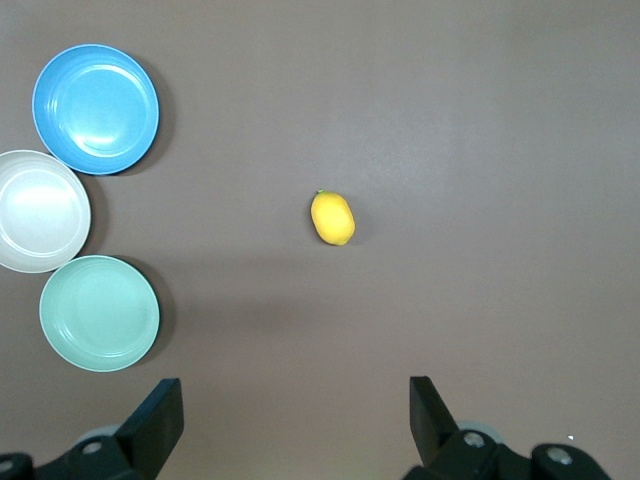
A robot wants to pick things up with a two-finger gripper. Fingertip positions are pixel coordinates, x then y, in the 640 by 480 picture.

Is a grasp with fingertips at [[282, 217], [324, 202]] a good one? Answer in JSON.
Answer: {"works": false, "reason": "finger_hits_object"}

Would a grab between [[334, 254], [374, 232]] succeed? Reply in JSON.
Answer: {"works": false, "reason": "slips"}

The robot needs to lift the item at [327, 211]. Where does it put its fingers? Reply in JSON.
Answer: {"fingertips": [[309, 227], [355, 207]]}

